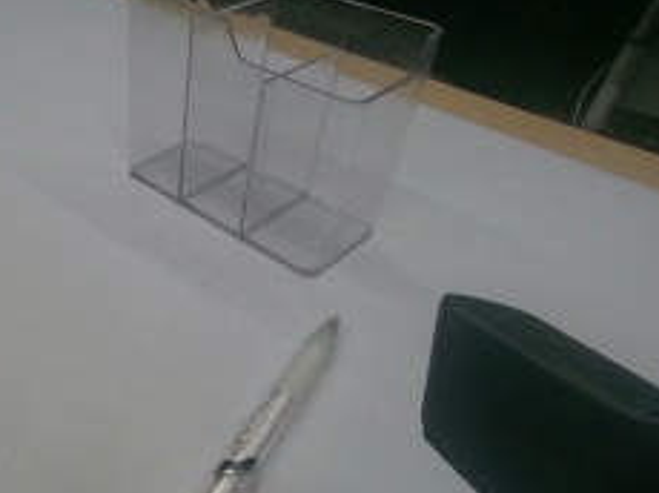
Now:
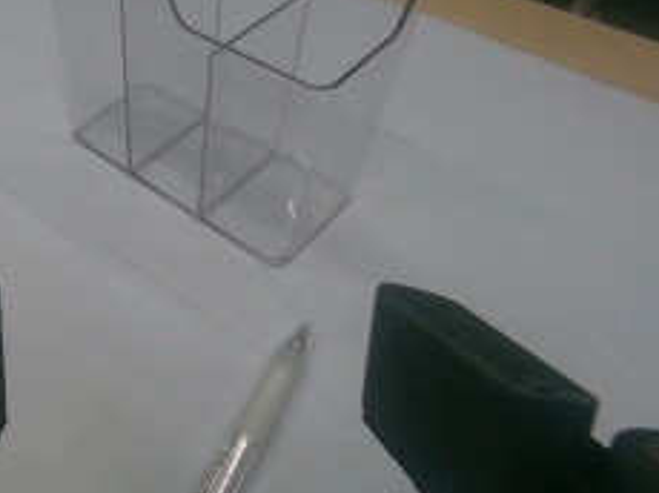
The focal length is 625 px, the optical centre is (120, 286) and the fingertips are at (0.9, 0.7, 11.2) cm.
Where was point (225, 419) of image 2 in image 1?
[265, 382]
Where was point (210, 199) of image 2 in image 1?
[250, 223]
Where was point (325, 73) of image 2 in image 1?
[358, 93]
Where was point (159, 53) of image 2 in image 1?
[217, 95]
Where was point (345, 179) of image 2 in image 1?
[367, 217]
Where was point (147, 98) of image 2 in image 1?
[198, 152]
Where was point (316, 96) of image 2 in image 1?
[350, 109]
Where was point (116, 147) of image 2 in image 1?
[168, 181]
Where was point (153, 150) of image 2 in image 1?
[201, 185]
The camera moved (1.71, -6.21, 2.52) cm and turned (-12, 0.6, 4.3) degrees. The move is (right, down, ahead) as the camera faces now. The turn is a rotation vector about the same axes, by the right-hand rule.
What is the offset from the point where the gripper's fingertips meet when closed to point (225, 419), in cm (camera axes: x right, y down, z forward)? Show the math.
Same point in image 1: (265, 382)
Lens distortion: small
Corrected for the turn = (265, 382) rotated by (12, -0.6, -4.3) degrees = (259, 240)
Disparity in y = 240 − 419 = -179 px
Pixels from centre = 240 − 286 = -46 px
Depth = (focal length × move down − pixels from centre × move ahead) ÷ disparity = (625 × (-6.21) − (-46) × 2.52) ÷ (-179) = (-3881.25 − (-115.92)) ÷ (-179) = -3765.33 ÷ (-179) = 21.0 cm
Right of the camera = (x − centre x) × depth ÷ focal length = (225 − 120) × 21.0 ÷ 625 = 3.5 cm
Down from the camera = (y − centre y) × depth ÷ focal length = (419 − 286) × 21.0 ÷ 625 = 4.5 cm
From the fingertips = (right, down, depth) − fingertips = (3.5, 4.5, 21.0) − (0.9, 0.7, 11.2) = (2.6, 3.8, 9.8) cm
Between the fingers? no
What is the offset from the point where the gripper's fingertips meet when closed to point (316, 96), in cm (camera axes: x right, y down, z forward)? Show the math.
Same point in image 1: (350, 109)
Lens distortion: small
Corrected for the turn = (350, 109) rotated by (12, -0.6, -4.3) degrees = (343, -61)
Disparity in y = -61 − 96 = -157 px
Pixels from centre = -61 − 286 = -347 px
Depth = (focal length × move down − pixels from centre × move ahead) ÷ disparity = (625 × (-6.21) − (-347) × 2.52) ÷ (-157) = (-3881.25 − (-874.44)) ÷ (-157) = -3006.81 ÷ (-157) = 19.2 cm
Right of the camera = (x − centre x) × depth ÷ focal length = (316 − 120) × 19.2 ÷ 625 = 6.0 cm
Down from the camera = (y − centre y) × depth ÷ focal length = (96 − 286) × 19.2 ÷ 625 = -5.8 cm
From the fingertips = (right, down, depth) − fingertips = (6.0, -5.8, 19.2) − (0.9, 0.7, 11.2) = (5.1, -6.5, 8.0) cm
Between the fingers? no
